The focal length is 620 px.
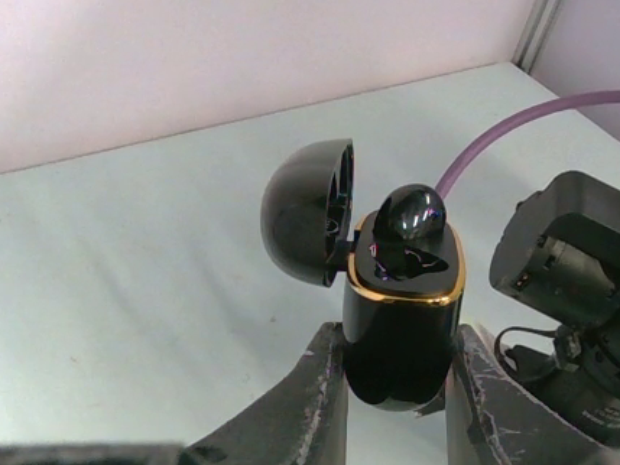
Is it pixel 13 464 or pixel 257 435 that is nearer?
pixel 13 464

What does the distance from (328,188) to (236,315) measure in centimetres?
41.0

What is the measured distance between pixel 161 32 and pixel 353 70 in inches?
9.92

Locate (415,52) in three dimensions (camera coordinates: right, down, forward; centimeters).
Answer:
(14.0, -23.5, 81.3)

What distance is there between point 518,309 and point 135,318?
330mm

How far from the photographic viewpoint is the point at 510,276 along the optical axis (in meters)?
0.297

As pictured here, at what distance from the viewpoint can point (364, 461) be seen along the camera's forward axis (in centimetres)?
43.1

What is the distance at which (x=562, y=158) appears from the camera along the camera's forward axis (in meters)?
0.761

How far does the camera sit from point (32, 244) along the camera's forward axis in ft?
1.775

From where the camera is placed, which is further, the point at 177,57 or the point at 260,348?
the point at 177,57

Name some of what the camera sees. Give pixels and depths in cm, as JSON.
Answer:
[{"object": "open black case", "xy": [403, 332], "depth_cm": 11.5}]

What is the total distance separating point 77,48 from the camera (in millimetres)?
569

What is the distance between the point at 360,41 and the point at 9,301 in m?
0.464

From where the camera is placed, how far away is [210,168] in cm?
64.2

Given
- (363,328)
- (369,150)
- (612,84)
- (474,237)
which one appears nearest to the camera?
(363,328)

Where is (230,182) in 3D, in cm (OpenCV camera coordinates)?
(-7.4, -4.8, 63.1)

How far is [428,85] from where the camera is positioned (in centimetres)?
82.8

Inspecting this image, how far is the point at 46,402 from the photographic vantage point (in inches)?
17.37
